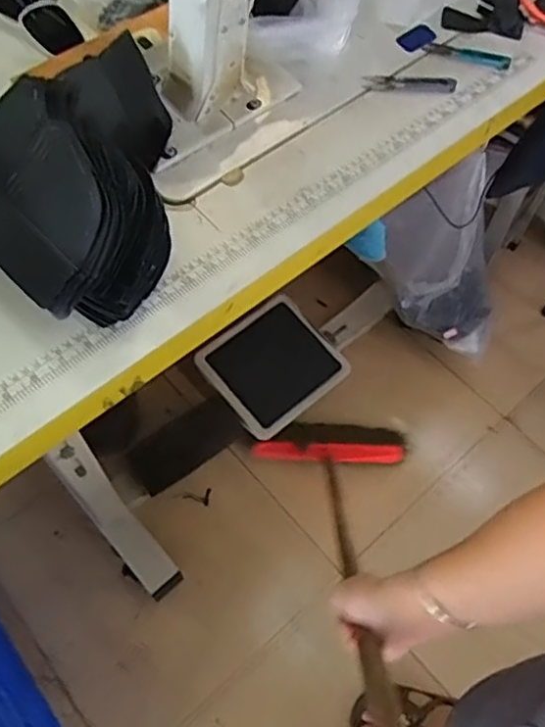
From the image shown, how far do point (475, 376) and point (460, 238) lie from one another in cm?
40.6

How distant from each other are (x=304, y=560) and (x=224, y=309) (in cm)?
71.1

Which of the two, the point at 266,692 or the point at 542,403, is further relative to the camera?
the point at 542,403

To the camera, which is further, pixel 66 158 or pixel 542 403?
pixel 542 403

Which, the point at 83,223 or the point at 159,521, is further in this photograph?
the point at 159,521

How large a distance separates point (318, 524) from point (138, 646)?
0.381 meters

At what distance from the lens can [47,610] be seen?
1.076 m

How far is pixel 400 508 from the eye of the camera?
3.877 ft

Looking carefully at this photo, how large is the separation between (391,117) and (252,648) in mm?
881

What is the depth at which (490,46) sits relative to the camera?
725mm

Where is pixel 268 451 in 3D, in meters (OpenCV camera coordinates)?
(-0.008, 0.168, 1.191)

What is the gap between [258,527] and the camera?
3.853ft

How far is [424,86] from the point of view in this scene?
0.685m

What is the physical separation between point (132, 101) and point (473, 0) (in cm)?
43.2

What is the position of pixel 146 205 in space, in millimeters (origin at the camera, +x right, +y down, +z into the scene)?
(-107, -134, 530)

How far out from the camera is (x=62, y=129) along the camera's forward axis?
504 mm

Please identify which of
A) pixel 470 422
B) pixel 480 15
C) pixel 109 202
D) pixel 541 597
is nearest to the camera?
pixel 541 597

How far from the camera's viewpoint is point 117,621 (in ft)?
3.575

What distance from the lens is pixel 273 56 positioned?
0.656 meters

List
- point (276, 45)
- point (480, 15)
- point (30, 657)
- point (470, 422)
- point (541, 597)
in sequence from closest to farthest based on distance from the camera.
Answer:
1. point (541, 597)
2. point (276, 45)
3. point (480, 15)
4. point (30, 657)
5. point (470, 422)

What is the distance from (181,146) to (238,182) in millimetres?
66

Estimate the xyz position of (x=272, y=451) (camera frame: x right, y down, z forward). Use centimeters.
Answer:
(-0.1, 16.8, 119.1)

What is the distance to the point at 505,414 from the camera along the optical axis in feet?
4.283
